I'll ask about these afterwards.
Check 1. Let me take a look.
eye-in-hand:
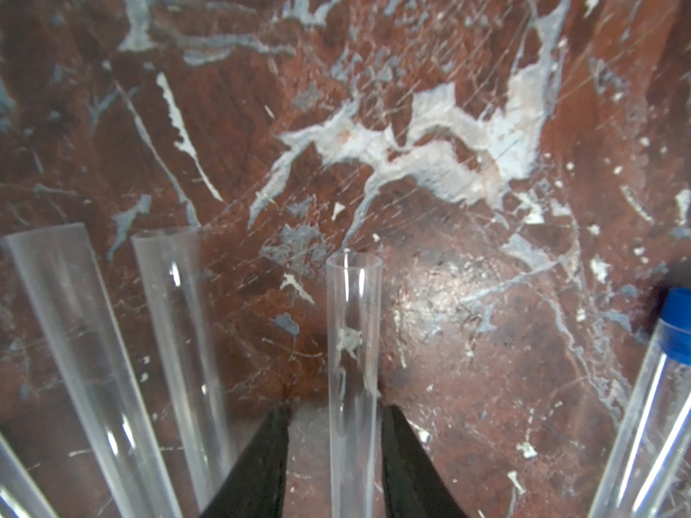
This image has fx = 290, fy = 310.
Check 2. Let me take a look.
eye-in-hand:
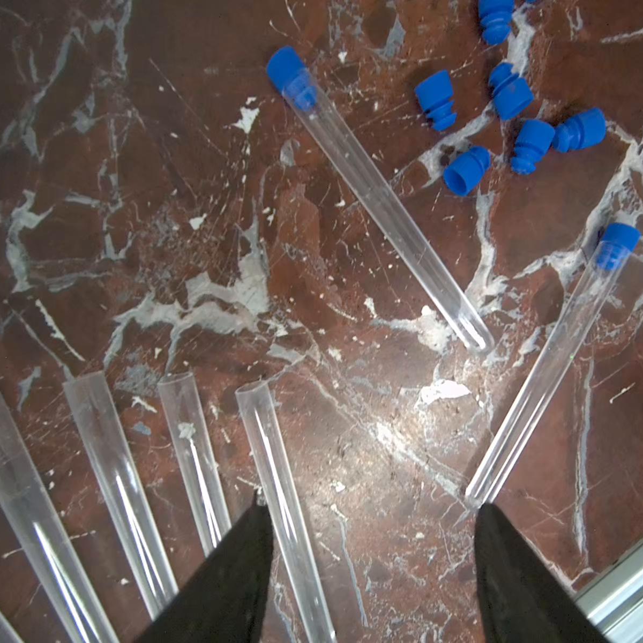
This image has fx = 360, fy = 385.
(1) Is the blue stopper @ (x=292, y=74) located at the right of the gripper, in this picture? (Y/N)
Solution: N.
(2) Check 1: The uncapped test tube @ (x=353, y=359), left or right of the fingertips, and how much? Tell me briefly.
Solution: Maybe 0.006m to the right.
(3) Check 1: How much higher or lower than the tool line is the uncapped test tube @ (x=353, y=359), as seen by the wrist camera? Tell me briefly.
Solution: Nudge it 0.017m up.
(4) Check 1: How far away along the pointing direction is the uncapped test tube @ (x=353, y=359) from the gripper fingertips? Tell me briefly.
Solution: About 0.009m, forward only.
